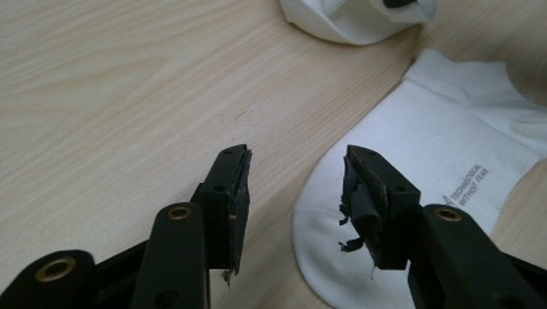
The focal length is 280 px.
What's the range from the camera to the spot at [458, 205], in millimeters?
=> I'd estimate 140 millimeters.
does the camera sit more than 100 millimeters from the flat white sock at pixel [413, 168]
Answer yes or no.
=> Yes
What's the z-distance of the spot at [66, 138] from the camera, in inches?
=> That's 5.2 inches.
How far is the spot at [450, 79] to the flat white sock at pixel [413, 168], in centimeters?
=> It comes to 8.2 centimeters.
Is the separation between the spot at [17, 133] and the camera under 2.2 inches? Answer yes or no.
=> No
